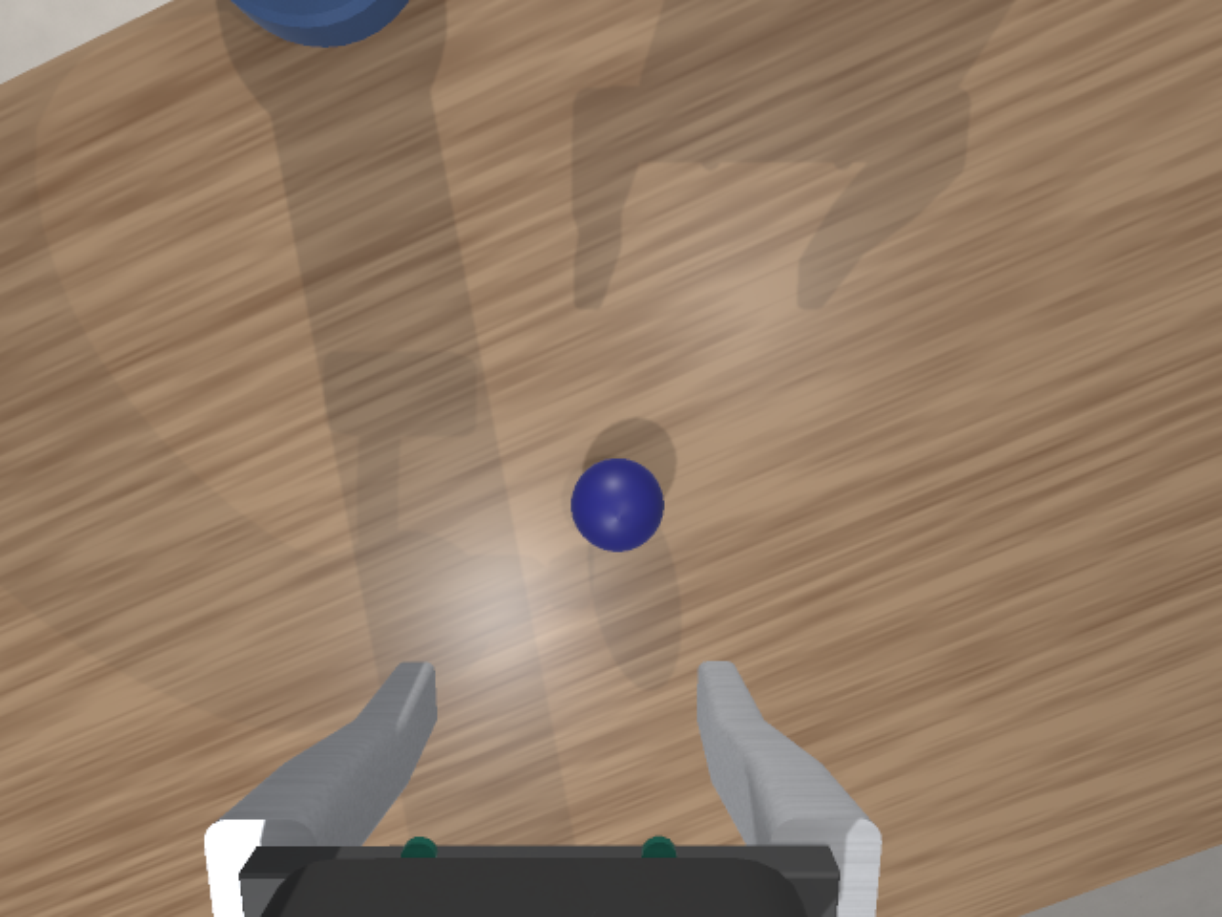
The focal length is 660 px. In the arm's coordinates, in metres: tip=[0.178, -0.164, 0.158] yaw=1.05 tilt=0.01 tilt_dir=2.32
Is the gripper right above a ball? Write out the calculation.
Ball: pixel (617, 505)
Going straight down, the gripper lands at: (584, 537)
Gap right in the picture ≈ 0.013 m
Gap up in the picture ≈ 0.017 m
Picture right, in the arm's axes = (cos(yaw), sin(yaw)) = (cos(1.05), sin(1.05)) = (0.498, 0.867)
Picture up, in the arm's axes = (-sin(yaw), cos(yaw)) = (-0.867, 0.498)
Move = gap right · picture right + gap up · picture up = 0.013 · (0.498, 0.867) + 0.017 · (-0.867, 0.498) = (-0.008, 0.020) m
New position = tip + move = (0.178, -0.164) + (-0.008, 0.020) = (0.170, -0.144) m
Distance to move = √((-0.008)² + 0.020²) = 0.022 m
Lined up (within 0.02 m)? 0.022 ≥ 0.02, so no
